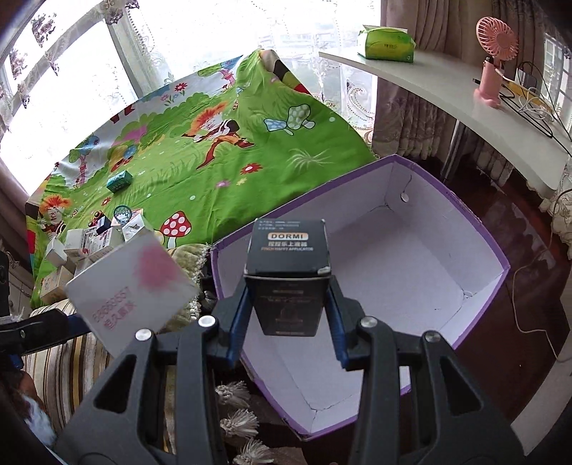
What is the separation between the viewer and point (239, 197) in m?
0.300

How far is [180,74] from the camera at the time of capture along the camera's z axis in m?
0.557

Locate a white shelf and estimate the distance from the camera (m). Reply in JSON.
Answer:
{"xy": [446, 82], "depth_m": 0.292}

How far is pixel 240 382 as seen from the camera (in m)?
0.163

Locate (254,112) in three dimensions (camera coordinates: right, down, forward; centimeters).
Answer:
(-7.1, -22.1, 40.1)

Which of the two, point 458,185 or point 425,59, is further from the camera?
point 458,185

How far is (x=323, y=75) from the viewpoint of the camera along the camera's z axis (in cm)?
66.5

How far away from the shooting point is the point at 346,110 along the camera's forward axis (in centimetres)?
83.8

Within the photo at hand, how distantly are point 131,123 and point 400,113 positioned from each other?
107.7 cm

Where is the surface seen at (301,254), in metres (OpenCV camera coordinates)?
(0.006, 0.015, 0.103)

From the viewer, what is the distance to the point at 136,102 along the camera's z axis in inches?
21.01

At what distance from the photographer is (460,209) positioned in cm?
22.8

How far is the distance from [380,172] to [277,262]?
10.60 inches

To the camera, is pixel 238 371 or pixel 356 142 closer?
pixel 238 371

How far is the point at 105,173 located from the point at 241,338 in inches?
28.95

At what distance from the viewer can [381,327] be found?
0.233 feet

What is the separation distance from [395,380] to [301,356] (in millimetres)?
249
